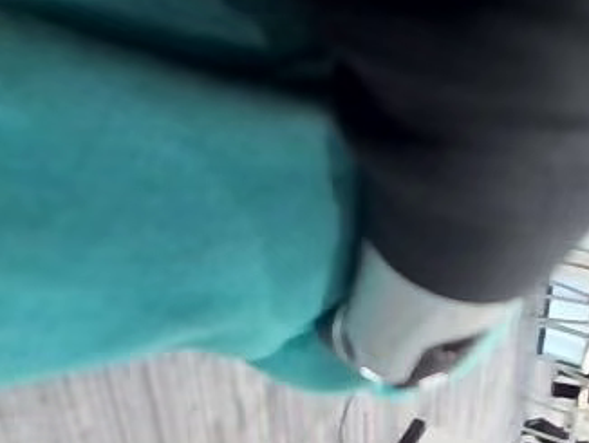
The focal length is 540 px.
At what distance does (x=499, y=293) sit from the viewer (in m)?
0.08

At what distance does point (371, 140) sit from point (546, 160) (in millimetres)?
20

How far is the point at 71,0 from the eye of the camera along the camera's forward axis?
0.227 feet

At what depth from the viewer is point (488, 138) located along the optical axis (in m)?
0.06

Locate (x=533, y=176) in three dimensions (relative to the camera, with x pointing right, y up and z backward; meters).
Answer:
(0.028, 0.005, -0.066)

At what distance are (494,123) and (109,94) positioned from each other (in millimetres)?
46

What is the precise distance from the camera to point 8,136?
6.2cm

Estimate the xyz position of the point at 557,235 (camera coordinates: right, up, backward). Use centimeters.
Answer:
(3.4, -0.2, -7.4)

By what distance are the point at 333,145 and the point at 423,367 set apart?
41mm

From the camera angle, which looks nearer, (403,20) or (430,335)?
(403,20)

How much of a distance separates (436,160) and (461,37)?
0.57 inches

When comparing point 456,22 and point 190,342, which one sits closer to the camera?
point 456,22

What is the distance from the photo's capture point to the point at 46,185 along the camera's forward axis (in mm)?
66

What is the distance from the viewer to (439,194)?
0.07m

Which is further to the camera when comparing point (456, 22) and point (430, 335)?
point (430, 335)

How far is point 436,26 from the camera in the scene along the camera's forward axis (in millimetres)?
59

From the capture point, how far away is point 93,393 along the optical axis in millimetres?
914

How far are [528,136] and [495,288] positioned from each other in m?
0.02

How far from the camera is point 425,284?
78mm

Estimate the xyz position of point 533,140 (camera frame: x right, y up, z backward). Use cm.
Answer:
(2.7, 0.9, -6.3)
